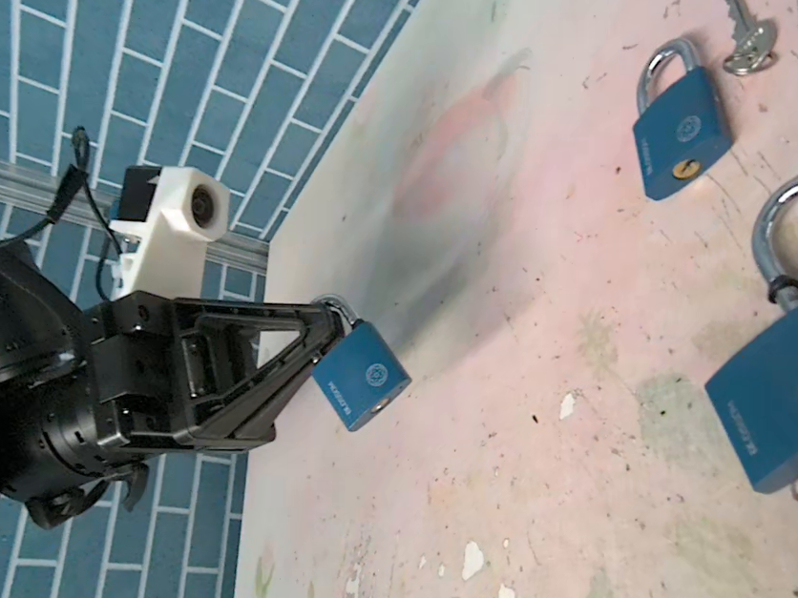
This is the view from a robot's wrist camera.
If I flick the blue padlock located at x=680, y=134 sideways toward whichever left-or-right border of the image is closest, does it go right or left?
right
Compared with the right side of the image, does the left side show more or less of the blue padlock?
less
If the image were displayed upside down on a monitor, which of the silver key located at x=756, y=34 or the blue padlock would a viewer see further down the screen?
the silver key
